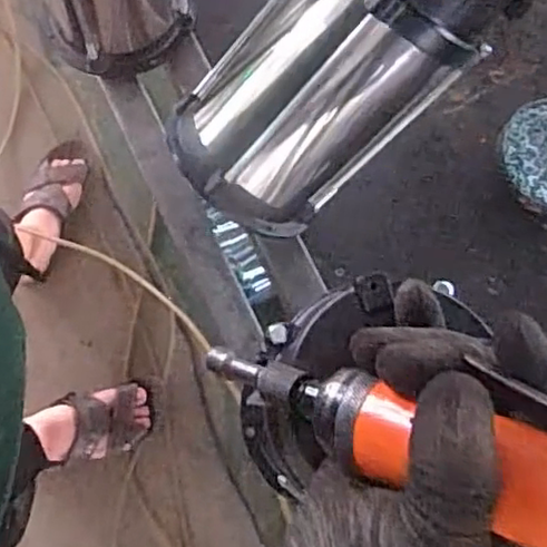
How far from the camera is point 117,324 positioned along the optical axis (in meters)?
1.388

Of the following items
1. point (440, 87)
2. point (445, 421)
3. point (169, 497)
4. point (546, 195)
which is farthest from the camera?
point (169, 497)

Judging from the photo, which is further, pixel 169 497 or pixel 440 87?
pixel 169 497

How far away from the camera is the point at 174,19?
63.1cm

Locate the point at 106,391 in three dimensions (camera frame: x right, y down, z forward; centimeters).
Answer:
(-30.7, 20.9, 135.0)

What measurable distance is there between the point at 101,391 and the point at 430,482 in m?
1.173

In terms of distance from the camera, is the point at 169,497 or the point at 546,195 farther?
the point at 169,497

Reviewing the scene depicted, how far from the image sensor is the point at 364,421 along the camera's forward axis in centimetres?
29.8

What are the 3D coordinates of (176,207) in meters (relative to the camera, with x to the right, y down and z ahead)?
(-0.089, -0.061, 0.649)

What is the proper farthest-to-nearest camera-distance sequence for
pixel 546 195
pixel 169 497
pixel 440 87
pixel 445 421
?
pixel 169 497
pixel 546 195
pixel 440 87
pixel 445 421

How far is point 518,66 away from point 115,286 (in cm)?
93.6

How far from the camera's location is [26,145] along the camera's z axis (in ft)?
4.762

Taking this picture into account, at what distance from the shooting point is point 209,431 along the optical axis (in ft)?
4.507

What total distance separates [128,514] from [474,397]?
118.7 centimetres

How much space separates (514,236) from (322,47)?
265 millimetres

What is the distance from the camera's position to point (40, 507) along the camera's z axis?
4.401 feet

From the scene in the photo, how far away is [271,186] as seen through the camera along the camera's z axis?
52.9 centimetres

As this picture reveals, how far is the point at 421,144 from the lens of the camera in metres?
0.652

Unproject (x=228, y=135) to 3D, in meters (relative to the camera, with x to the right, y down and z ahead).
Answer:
(-0.034, -0.105, 0.531)

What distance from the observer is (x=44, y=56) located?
1.465 meters

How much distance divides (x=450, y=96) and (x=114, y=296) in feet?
2.957

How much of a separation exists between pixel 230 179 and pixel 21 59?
1.142 metres
